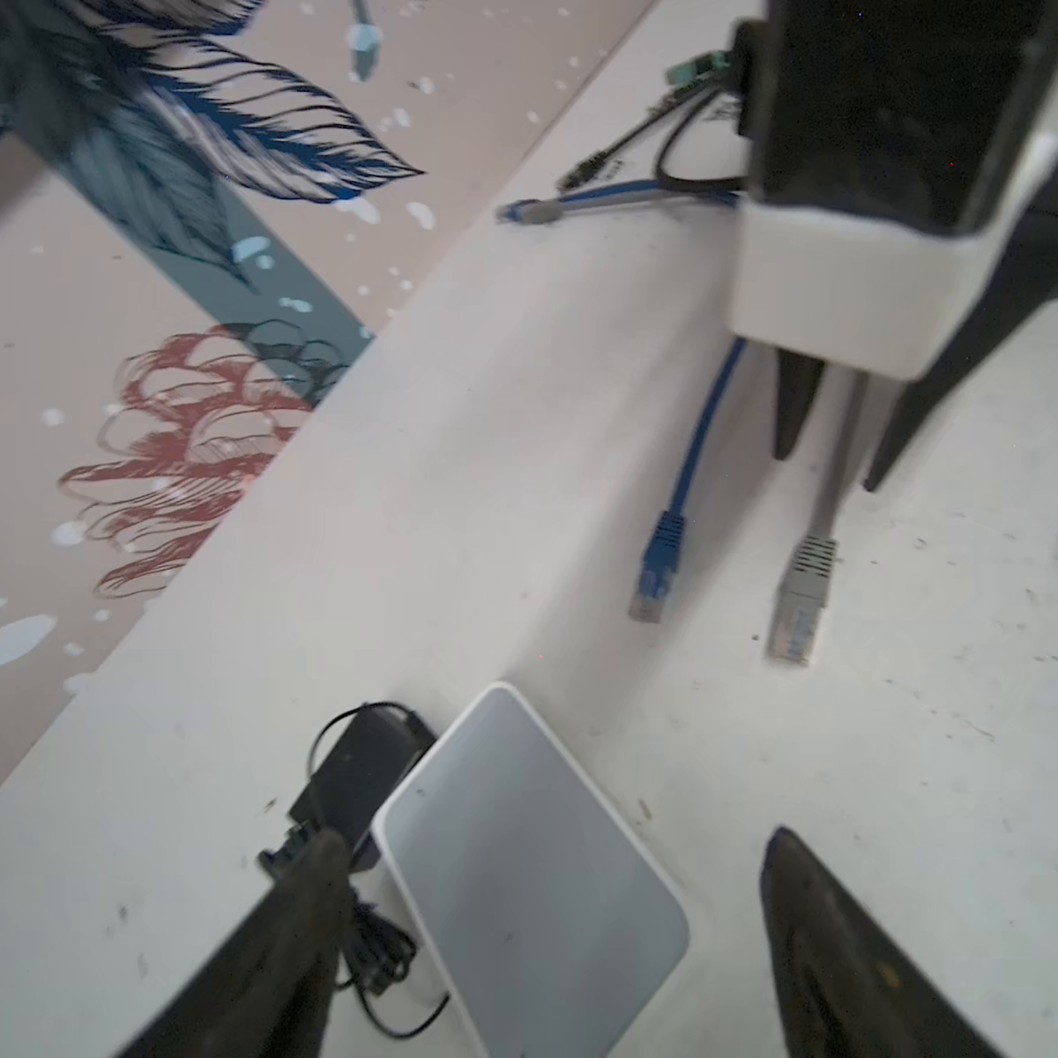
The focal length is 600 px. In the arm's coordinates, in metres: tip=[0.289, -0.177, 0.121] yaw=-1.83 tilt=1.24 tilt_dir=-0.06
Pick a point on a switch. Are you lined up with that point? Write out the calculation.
Switch: pixel (531, 881)
Going straight down, the gripper lands at: (740, 951)
Offset right in the picture ~ -0.053 m
Offset up in the picture ~ 0.018 m
Picture right, in the arm's axes = (cos(yaw), sin(yaw)) = (cos(-1.83), sin(-1.83)) = (-0.256, -0.967)
Picture up, in the arm's axes = (-sin(yaw), cos(yaw)) = (0.967, -0.256)
Move = offset right * picture right + offset up * picture up = -0.053 * (-0.256, -0.967) + 0.018 * (0.967, -0.256) = (0.031, 0.047) m
New position = tip + move = (0.289, -0.177) + (0.031, 0.047) = (0.320, -0.130) m
Length of the move = sqrt(0.031**2 + 0.047**2) = 0.056 m
Lined up (within 0.02 m)? 0.056 >= 0.02, so no
